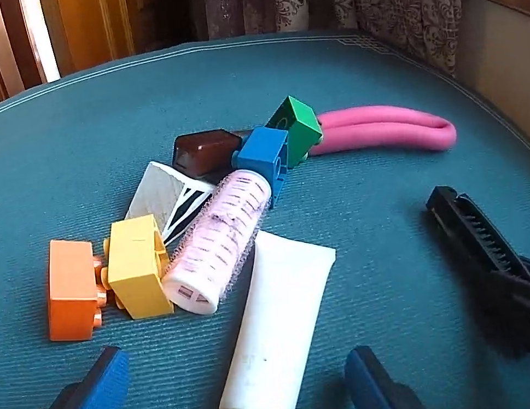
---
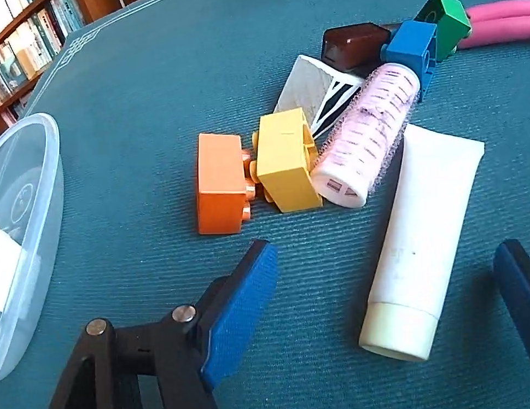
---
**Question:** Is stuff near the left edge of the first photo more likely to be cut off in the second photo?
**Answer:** No

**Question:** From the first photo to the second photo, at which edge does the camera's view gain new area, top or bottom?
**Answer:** Bottom

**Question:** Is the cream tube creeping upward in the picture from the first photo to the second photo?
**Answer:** Yes

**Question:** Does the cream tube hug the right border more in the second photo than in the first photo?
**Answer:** Yes

